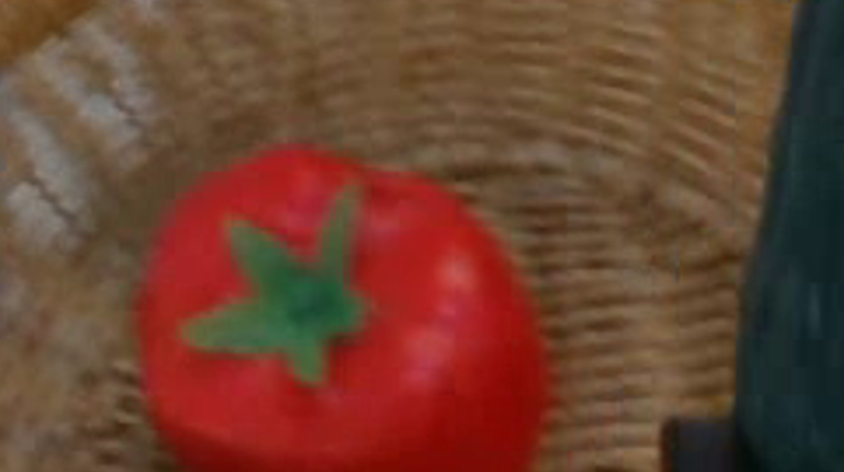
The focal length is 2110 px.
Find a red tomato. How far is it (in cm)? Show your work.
Position in the image: (337, 326)
Edge pixels: (137, 297), (543, 406)
Apparent size = sqrt((543 - 137)^2 + (406 - 297)^2) = 420 px
Actual size ≈ 7.7 cm
Distance from the camera = focal length * actual size / apparent size = 2110 * 7.7 / 420 = 38.7 cm
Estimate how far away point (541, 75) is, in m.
0.448
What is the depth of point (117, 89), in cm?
44.5
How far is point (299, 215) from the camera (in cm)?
38.1
